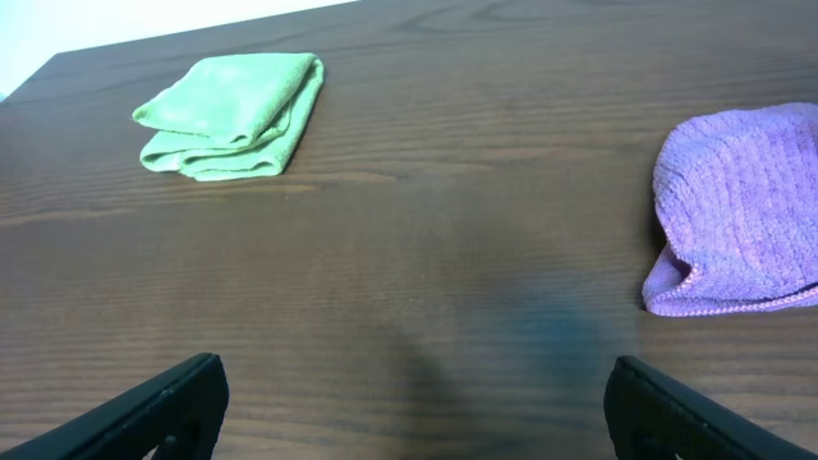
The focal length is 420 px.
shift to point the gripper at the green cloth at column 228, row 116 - left by 15.8 cm / up by 0.4 cm
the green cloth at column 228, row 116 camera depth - 35.4 cm
